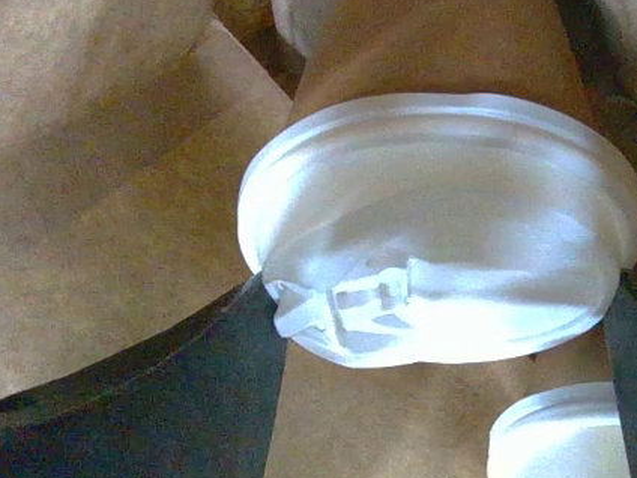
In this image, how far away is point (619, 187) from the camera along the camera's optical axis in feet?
0.393

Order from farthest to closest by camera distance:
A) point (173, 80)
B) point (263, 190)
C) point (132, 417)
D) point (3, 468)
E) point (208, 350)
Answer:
point (173, 80) > point (263, 190) > point (208, 350) > point (132, 417) > point (3, 468)

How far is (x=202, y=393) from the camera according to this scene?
102mm

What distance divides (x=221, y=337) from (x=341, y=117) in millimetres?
44

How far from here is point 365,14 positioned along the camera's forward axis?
0.161 meters

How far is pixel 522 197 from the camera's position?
116 millimetres

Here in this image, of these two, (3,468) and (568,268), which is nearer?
(3,468)

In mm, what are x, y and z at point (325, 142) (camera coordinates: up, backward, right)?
(18, -123, 2)

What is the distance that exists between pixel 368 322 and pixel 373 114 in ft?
0.130

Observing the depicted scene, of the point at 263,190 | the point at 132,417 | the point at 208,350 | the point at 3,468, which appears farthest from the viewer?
the point at 263,190

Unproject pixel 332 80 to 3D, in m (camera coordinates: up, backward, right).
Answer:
(0.035, -0.144, 0.003)

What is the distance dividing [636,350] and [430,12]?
89 mm

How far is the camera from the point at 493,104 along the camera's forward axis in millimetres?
116

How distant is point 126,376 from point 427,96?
6.8 cm

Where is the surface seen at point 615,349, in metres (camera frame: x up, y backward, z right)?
(-0.023, -0.127, 0.061)

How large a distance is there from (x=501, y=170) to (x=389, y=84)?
1.19 inches

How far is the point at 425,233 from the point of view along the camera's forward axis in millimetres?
118

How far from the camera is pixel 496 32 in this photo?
14.2 cm

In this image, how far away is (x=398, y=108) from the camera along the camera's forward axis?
0.388 feet

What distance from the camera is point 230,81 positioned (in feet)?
0.783

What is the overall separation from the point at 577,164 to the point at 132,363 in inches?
3.25

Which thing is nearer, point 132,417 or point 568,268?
point 132,417

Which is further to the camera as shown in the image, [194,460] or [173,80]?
[173,80]
